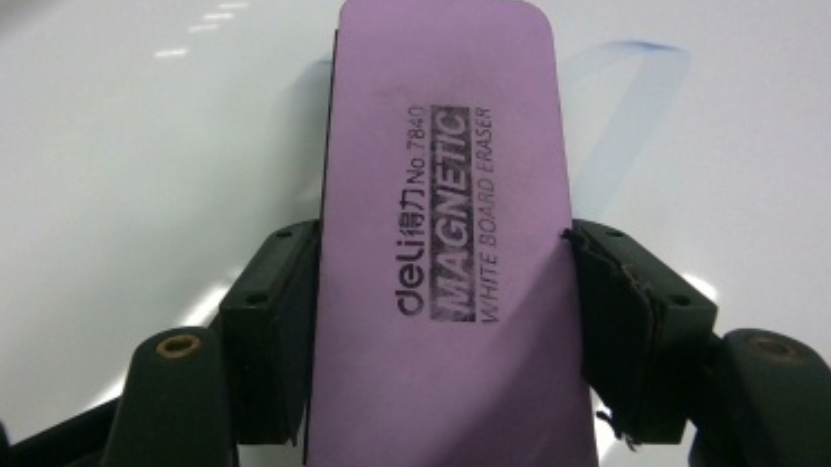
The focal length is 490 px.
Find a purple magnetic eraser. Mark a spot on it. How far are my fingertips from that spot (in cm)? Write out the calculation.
Where the fingertips would meet: pixel (441, 269), depth: about 11.2 cm
Purple magnetic eraser: pixel (452, 412), depth: about 7.6 cm
Ahead = object depth - fingertip depth = 7.6 - 11.2 = -3.6 cm
Right of the fingertips: about -0.2 cm
Down from the fingertips: about 2.0 cm
Total distance = sqrt(ahead^2 + right^2 + down^2) = sqrt((-3.6)^2 + (-0.2)^2 + 2.0^2) = 4.1 cm
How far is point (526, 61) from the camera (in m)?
0.098
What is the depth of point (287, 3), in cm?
14.4
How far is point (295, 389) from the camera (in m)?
0.073
